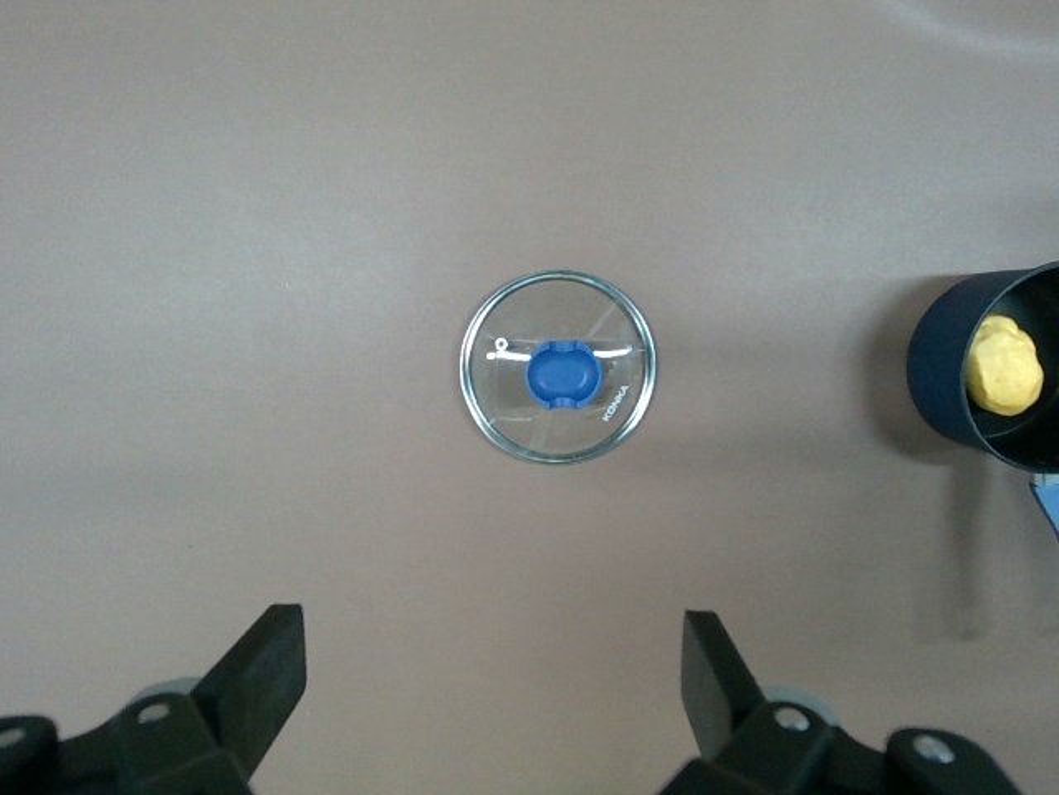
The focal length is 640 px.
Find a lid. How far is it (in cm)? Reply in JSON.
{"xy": [558, 366], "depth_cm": 51.8}
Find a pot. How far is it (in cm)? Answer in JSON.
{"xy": [943, 373], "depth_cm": 53.0}
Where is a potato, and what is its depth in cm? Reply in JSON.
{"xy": [1005, 366], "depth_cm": 53.7}
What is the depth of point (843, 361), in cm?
58.3
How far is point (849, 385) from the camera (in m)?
0.586
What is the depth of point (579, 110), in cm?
54.6
